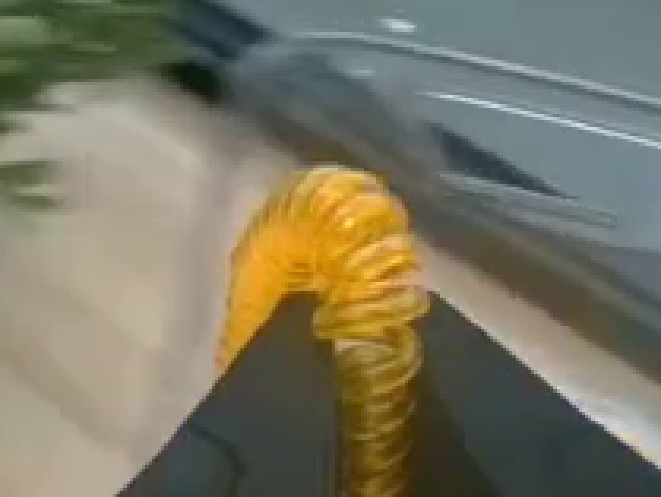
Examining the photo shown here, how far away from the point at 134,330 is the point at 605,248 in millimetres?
156

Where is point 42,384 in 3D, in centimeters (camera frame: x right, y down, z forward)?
(-8.2, 3.8, 28.8)

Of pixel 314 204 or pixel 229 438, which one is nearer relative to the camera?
pixel 229 438

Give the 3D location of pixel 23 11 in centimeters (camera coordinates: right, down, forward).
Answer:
(-5.6, -4.3, 18.0)

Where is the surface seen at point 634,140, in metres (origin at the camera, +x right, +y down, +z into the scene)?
(0.525, -0.190, 1.824)

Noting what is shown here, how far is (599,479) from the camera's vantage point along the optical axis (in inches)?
2.74

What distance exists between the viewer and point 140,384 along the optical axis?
29.6 cm

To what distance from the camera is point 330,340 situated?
0.093 m

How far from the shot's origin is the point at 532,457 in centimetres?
7.2

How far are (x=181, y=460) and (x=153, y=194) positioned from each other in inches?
11.07

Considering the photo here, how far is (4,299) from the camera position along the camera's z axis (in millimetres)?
303

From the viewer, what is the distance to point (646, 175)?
1.775 meters

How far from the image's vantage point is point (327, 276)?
0.094m

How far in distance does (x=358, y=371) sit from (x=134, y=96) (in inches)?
11.92

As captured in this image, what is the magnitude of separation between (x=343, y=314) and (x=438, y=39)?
1.848m

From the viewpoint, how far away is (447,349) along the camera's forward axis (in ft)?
0.300

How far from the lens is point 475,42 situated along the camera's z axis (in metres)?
1.908

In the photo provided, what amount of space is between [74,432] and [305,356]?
20.8 centimetres
